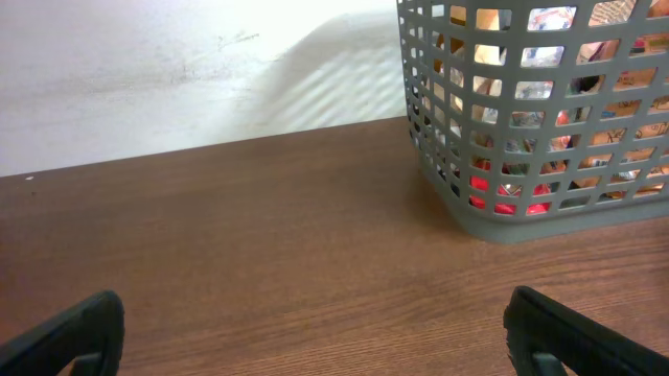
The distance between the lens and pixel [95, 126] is 22 in.
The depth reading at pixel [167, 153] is 24 in.
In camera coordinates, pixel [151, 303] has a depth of 3 in.
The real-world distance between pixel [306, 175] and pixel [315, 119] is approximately 6 in.
